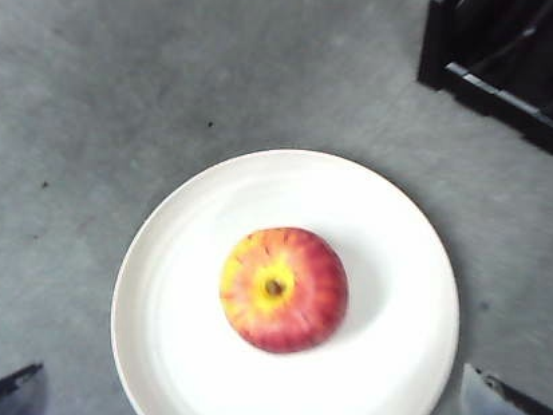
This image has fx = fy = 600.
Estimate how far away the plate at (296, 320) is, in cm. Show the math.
True size ≈ 20.1 cm
Endpoints: (111, 320), (458, 320)
Size in the image = 458 - 111 = 347 px
Depth = focal length × true size / size in the image = 600 × 20.1 / 347 = 34.8 cm
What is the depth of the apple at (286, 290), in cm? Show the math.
True size ≈ 6.7 cm
Endpoints: (220, 290), (347, 290)
Size in the image = 347 - 220 = 127 px
Depth = focal length × true size / size in the image = 600 × 6.7 / 127 = 31.7 cm
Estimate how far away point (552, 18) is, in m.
0.381
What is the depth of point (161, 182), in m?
0.411
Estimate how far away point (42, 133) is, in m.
0.433
